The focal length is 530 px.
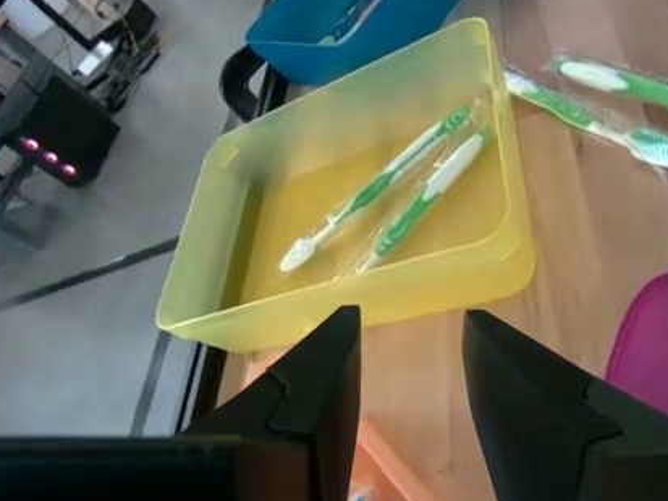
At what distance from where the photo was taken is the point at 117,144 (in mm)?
3362

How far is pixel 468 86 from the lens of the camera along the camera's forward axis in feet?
1.253

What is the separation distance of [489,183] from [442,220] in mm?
40

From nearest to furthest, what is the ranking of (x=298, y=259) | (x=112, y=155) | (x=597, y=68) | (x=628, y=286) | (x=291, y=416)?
1. (x=291, y=416)
2. (x=628, y=286)
3. (x=597, y=68)
4. (x=298, y=259)
5. (x=112, y=155)

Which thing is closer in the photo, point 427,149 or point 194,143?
point 427,149

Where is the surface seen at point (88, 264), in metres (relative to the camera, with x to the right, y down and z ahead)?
(-1.215, 0.068, 2.680)

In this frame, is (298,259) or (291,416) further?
(298,259)

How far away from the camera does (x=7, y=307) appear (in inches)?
116.86

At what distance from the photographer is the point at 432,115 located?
1.343 ft

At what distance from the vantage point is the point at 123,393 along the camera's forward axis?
194.5 cm

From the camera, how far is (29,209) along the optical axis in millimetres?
3590

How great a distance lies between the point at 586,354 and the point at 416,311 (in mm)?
102

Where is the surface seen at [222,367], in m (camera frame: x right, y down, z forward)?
(-0.084, 0.090, 0.407)

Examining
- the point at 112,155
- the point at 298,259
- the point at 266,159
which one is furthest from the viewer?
the point at 112,155

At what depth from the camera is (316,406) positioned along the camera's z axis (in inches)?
2.58

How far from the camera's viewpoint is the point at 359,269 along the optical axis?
0.372 m

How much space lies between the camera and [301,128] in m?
0.438

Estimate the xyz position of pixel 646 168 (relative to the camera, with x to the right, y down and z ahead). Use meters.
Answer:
(0.176, -0.046, 0.281)

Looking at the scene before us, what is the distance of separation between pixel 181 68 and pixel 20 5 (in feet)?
4.260

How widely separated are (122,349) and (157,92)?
6.508 ft

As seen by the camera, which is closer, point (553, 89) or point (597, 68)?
point (597, 68)

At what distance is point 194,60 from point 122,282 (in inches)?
65.93

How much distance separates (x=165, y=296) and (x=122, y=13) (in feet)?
14.274
